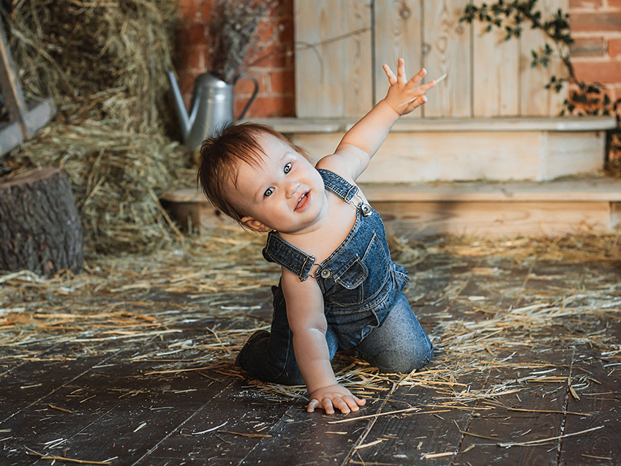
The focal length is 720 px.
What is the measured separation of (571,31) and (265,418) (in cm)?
293

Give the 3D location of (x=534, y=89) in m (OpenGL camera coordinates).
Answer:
(1.12, 0.72, -3.63)

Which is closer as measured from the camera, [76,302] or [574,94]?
[76,302]

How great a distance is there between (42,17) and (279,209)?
2.63 meters

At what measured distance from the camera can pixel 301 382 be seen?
5.72ft

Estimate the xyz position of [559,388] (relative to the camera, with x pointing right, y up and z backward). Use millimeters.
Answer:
(547, -342, -1597)

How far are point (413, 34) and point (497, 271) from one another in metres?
1.45

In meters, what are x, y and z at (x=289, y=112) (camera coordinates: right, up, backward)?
(-0.12, 0.66, -3.98)

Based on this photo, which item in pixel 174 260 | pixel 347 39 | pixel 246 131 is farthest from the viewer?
pixel 347 39

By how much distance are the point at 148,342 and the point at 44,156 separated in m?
1.52

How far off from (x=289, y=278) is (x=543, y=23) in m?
2.55

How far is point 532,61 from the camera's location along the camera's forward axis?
11.8ft

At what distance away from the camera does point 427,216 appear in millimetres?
3355

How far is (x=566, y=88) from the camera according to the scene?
363 cm

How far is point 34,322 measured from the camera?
7.54 feet

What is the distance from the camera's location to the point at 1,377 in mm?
1810

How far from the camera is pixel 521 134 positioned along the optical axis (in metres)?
3.43

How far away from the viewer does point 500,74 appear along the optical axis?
143 inches

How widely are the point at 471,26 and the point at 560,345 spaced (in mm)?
2181

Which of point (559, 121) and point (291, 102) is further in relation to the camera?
point (291, 102)

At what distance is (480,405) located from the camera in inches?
60.0

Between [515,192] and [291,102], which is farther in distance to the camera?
[291,102]

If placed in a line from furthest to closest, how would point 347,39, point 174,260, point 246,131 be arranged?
point 347,39 → point 174,260 → point 246,131
